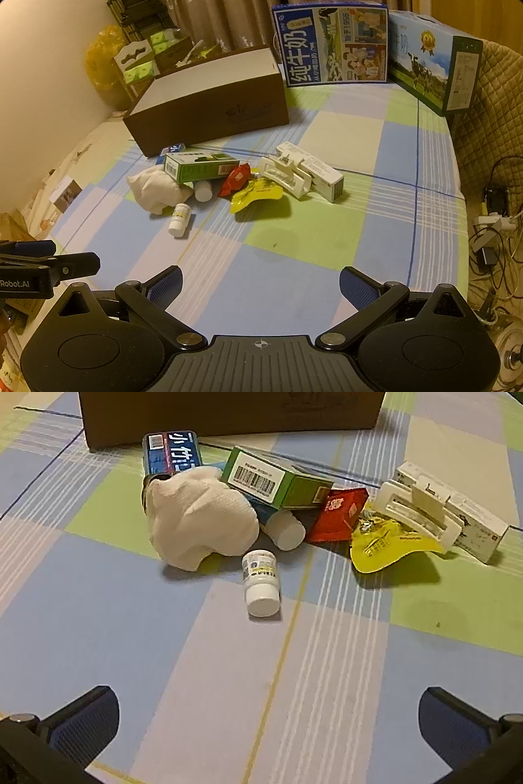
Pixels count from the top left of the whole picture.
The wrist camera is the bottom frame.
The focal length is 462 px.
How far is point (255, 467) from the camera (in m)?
0.34
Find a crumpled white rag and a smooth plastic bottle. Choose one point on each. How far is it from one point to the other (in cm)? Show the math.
Crumpled white rag: at (199, 523), depth ≈ 33.3 cm
Smooth plastic bottle: at (260, 581), depth ≈ 34.1 cm
Offset in the image plane ≈ 6.2 cm
Depth offset = 34.1 - 33.3 = 0.8 cm
Total distance = sqrt(offset in the image plane^2 + depth offset^2) = sqrt(6.2^2 + 0.8^2) = 6.3 cm
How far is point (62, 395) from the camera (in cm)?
52.3
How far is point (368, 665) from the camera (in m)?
0.33
